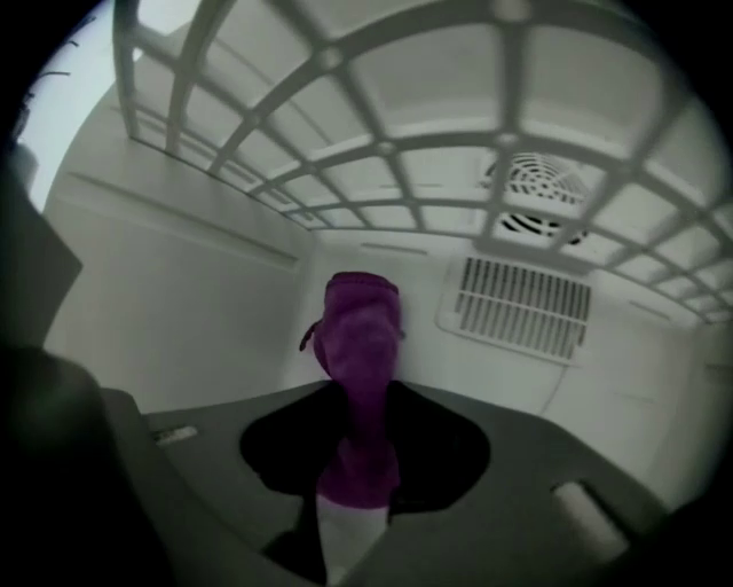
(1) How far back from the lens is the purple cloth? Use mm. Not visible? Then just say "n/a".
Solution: 100
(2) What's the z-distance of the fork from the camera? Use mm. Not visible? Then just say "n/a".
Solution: n/a
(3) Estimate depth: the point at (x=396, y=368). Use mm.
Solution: 113
